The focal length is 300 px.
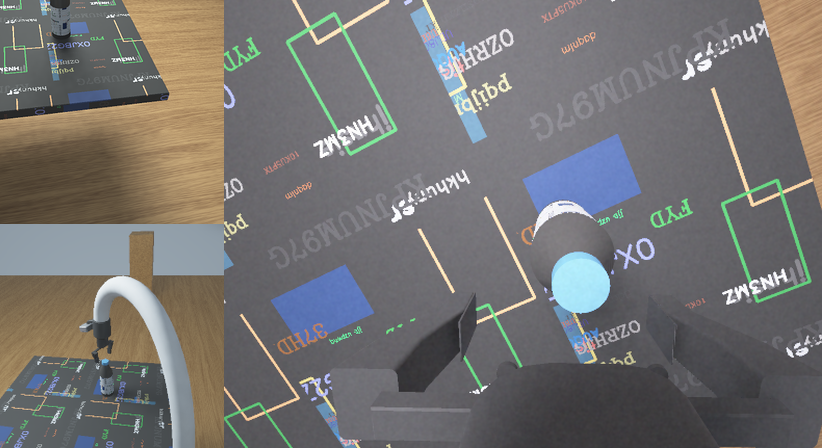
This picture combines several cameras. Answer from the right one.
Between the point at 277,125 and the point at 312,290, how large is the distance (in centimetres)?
19.0

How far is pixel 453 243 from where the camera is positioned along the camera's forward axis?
13.46 inches

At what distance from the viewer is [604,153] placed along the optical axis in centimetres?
31.2

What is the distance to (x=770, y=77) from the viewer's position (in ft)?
0.942

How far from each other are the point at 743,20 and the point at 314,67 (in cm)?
43.1

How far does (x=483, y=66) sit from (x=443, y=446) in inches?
18.38

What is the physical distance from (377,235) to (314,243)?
0.077m

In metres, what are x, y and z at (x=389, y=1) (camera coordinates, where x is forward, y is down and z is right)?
(0.306, -0.219, -0.132)

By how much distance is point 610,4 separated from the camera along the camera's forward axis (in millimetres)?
289

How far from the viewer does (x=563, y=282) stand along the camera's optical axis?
152 mm

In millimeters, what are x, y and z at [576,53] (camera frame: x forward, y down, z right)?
(299, -169, 55)

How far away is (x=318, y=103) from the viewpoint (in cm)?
32.8

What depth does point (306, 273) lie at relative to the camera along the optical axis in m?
0.363

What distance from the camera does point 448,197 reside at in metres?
0.333

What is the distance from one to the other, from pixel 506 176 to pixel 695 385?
0.338 m

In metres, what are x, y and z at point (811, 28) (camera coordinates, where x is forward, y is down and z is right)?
(0.926, -0.621, 0.922)

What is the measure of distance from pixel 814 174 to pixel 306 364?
1468 millimetres

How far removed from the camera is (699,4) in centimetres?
28.3
